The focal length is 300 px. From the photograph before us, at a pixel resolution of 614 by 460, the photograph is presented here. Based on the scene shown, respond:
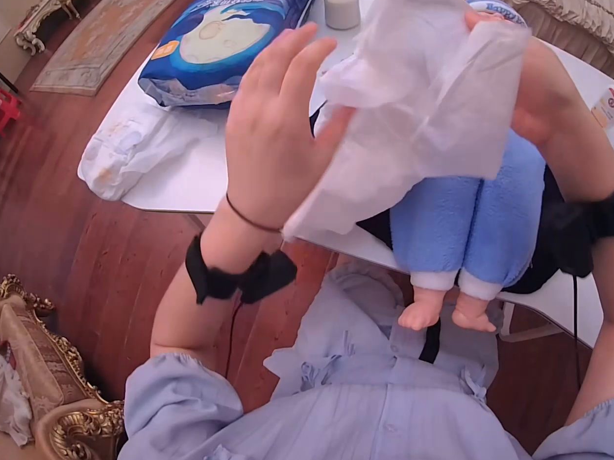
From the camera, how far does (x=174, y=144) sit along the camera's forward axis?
0.418 metres

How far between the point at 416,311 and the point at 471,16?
0.268m

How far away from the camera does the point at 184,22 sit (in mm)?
372

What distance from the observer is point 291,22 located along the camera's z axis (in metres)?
0.372

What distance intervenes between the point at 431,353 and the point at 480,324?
125 mm

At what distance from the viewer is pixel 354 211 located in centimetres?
28.2

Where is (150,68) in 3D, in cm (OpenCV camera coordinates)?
(-24.3, -23.4, 35.6)

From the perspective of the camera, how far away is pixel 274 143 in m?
0.189

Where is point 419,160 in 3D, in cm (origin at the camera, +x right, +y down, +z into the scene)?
(8.8, -5.4, 21.9)

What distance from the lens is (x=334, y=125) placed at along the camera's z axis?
219 millimetres

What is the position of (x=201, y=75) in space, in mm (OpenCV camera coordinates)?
(-140, -194, 331)

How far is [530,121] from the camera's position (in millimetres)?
155

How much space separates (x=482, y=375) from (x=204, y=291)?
434 mm

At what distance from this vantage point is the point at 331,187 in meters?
0.271

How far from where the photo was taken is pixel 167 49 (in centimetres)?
35.5

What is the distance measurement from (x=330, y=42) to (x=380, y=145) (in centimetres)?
15.2

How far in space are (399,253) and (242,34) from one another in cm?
34.3

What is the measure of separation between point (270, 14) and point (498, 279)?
449 mm
